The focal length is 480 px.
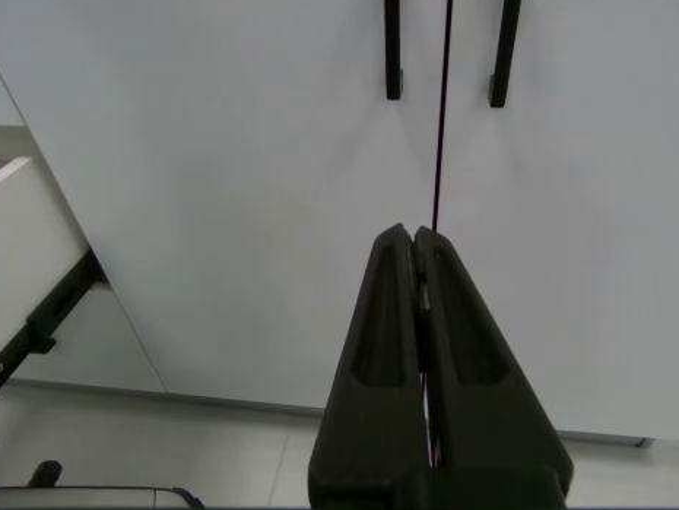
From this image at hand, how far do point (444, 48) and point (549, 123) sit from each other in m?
0.109

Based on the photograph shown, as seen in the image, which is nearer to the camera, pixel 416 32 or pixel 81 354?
pixel 416 32

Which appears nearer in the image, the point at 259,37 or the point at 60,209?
the point at 259,37

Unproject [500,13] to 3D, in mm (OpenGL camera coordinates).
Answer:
(119, 178, -341)

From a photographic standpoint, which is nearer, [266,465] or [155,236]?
[155,236]

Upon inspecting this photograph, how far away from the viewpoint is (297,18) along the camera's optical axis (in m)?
0.366

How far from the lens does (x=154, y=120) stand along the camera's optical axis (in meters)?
0.442

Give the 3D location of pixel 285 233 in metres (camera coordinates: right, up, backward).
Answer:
(-0.056, 0.022, -0.504)

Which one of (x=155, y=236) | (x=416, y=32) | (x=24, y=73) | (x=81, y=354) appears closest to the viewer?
(x=416, y=32)

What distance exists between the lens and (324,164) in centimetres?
44.4

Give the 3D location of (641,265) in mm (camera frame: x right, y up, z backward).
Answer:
(311, -11, -463)

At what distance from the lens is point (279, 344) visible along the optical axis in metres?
0.626

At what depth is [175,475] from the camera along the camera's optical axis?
0.736m

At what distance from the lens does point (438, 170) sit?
0.432m

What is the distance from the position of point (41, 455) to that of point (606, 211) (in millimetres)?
871

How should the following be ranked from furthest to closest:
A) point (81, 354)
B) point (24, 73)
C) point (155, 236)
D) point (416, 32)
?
point (81, 354), point (155, 236), point (24, 73), point (416, 32)

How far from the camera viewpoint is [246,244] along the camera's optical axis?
1.716 feet

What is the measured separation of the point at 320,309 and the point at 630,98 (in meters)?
0.381

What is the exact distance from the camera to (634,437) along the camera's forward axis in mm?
702

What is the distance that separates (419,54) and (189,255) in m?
0.331

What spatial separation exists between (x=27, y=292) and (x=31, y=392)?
44.3cm

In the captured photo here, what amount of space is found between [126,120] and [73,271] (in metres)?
0.217

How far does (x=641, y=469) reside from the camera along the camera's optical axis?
69.1 cm
